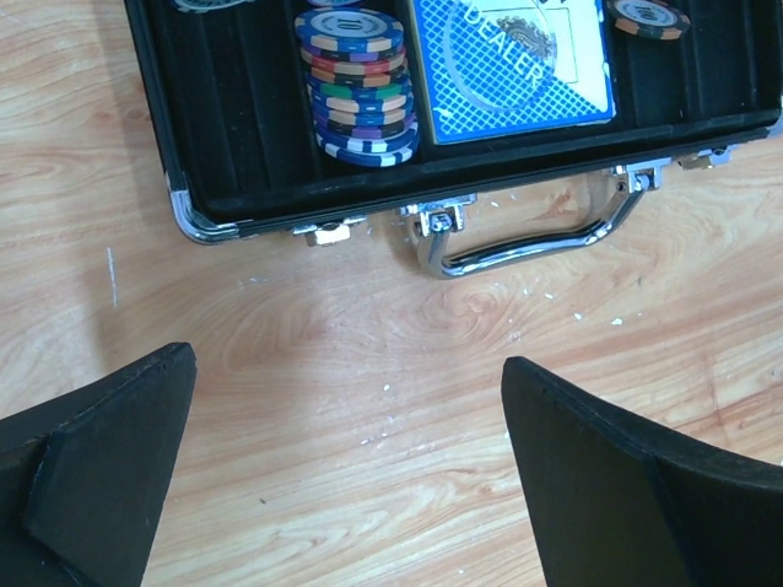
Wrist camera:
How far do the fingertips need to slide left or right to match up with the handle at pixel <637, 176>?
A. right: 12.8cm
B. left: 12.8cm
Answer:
A.
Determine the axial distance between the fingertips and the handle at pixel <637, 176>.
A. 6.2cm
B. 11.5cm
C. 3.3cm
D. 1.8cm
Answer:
B.
